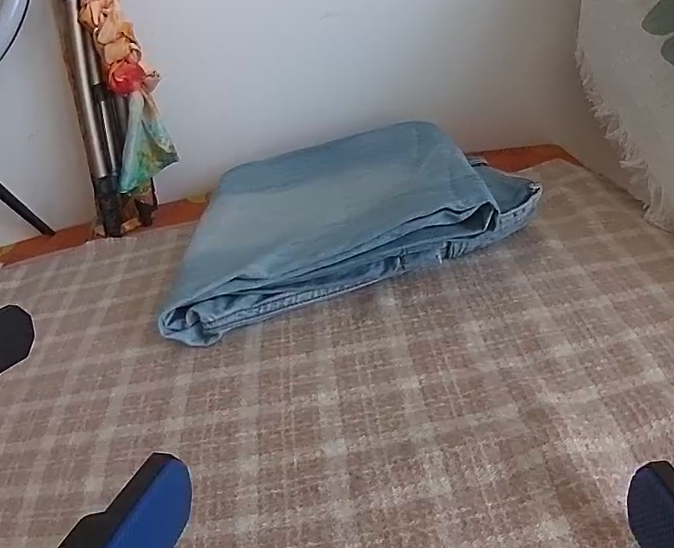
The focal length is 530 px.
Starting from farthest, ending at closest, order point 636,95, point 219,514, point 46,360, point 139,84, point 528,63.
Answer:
point 528,63, point 139,84, point 636,95, point 46,360, point 219,514

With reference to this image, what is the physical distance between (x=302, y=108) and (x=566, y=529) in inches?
19.67

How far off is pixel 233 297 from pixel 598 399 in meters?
0.248

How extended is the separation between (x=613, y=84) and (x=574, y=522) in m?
0.410

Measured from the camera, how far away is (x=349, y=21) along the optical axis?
52.7 cm

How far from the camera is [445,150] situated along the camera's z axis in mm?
453

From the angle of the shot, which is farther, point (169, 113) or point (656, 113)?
point (169, 113)

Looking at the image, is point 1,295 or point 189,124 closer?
point 1,295

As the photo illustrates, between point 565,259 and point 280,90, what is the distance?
35.5cm

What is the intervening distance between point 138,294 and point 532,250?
0.329 meters

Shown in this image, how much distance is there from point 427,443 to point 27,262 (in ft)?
1.633

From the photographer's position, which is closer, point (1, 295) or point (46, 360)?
point (46, 360)

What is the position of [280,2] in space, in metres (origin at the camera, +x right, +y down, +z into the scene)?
(-0.067, -0.287, 0.510)

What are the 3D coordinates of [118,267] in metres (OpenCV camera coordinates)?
(-0.213, -0.008, 0.486)

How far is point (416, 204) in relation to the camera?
1.226ft

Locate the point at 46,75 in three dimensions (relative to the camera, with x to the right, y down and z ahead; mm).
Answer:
(-339, -228, 515)

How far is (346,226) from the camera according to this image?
0.385m

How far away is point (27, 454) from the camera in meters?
0.293

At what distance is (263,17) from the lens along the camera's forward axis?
51.8 centimetres

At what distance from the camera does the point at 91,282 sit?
18.56 inches

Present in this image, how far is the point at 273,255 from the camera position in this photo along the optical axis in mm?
372

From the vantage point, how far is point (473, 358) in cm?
31.0

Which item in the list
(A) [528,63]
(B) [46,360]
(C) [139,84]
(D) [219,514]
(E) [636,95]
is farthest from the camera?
(A) [528,63]
